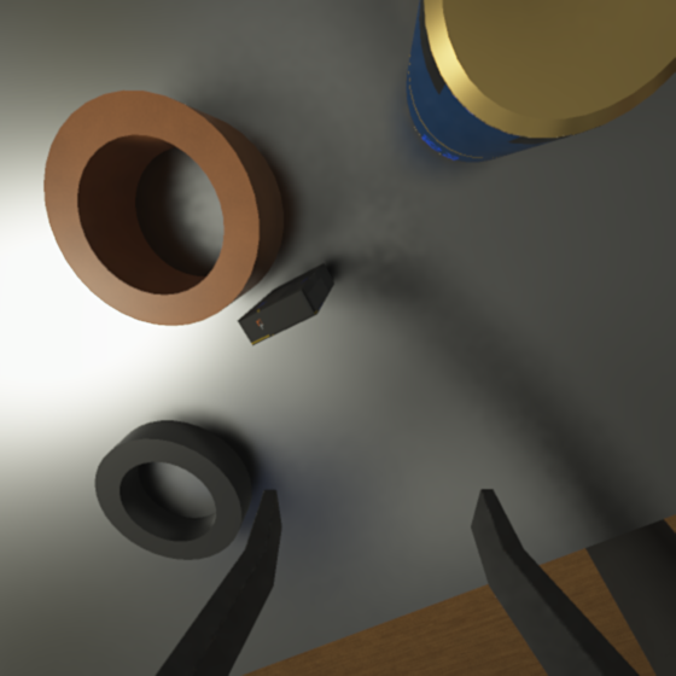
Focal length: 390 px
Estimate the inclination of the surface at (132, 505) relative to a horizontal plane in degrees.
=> 90
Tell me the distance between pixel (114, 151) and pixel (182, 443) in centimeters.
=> 18.5
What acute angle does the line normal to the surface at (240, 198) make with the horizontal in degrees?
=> 90
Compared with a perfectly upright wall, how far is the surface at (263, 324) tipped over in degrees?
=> 90
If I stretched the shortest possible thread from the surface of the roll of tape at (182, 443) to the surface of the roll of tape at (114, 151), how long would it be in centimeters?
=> 9.7
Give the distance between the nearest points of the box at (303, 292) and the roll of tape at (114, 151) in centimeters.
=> 0.9
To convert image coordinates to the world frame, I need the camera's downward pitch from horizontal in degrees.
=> 68
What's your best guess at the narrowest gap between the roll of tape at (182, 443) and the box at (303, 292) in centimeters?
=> 11.8
